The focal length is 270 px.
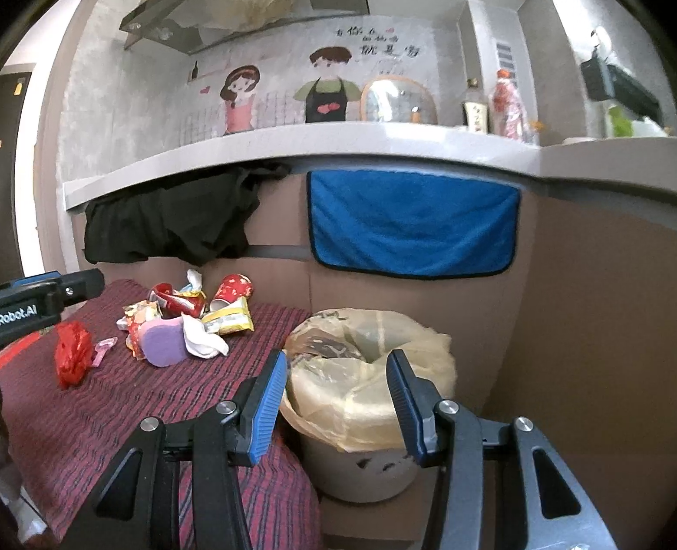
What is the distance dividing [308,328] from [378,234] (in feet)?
0.61

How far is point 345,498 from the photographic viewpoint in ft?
1.14

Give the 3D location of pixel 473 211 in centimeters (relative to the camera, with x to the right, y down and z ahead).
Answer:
(21.9, -10.5, 38.7)

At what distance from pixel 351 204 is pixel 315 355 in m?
0.24

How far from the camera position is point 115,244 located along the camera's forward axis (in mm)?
525

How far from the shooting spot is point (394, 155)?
380 mm

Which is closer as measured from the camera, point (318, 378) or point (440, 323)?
point (318, 378)

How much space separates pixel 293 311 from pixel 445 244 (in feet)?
0.97

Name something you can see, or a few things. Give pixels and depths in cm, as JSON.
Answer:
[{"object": "lined bin", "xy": [368, 383], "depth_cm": 30.0}]

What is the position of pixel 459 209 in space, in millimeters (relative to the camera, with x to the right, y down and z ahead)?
(194, -108, 391)

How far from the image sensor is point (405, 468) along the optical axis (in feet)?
1.04

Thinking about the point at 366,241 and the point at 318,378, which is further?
the point at 366,241

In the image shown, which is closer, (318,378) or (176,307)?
(318,378)

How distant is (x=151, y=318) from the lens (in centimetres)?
34.6

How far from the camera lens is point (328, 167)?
0.43 m

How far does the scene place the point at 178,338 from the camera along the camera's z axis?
0.33 meters

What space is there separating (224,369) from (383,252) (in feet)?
1.00

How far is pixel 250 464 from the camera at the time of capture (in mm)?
60
